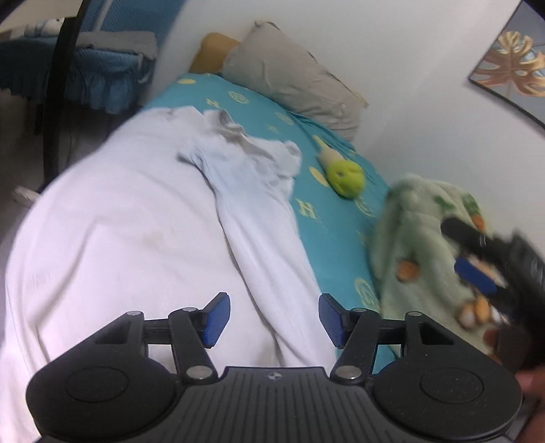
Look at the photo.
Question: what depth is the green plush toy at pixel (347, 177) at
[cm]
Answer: 68.0 centimeters.

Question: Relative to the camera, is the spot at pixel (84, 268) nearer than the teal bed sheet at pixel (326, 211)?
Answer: Yes.

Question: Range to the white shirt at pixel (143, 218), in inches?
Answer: 10.4 inches.

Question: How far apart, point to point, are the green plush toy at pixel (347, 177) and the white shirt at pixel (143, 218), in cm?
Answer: 56.6 centimeters.

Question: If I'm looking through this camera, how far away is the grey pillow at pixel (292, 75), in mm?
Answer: 894 millimeters.

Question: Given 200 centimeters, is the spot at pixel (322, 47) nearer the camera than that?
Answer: Yes.

